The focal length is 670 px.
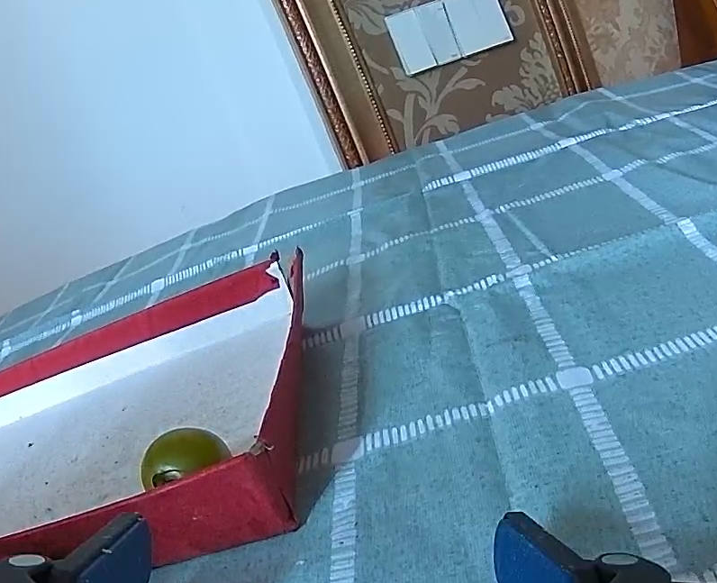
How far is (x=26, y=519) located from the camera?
0.911 feet

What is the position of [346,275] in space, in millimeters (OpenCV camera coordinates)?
(-7, -10, 417)

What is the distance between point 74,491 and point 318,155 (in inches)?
29.99

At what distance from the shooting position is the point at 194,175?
0.947 metres

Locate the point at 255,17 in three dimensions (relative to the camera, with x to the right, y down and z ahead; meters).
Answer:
(-0.143, -0.397, 0.909)

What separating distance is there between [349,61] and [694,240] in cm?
65.6

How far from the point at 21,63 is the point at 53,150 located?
5.56 inches

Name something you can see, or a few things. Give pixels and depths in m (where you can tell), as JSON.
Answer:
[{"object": "single round green fruit", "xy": [185, 457]}, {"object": "green checked tablecloth", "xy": [647, 322], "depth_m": 0.251}, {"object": "red box", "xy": [232, 497], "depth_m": 0.205}]

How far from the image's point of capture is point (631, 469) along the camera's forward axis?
184 millimetres

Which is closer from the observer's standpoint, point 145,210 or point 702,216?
point 702,216

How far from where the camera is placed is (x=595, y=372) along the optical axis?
0.234 m

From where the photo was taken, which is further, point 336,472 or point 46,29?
point 46,29

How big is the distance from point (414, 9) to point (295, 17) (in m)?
0.166

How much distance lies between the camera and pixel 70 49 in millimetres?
855

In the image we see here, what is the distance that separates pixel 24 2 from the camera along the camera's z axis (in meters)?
0.818

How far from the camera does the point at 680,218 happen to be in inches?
12.79

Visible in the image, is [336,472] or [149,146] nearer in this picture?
[336,472]

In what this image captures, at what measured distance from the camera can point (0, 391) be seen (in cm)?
39.1
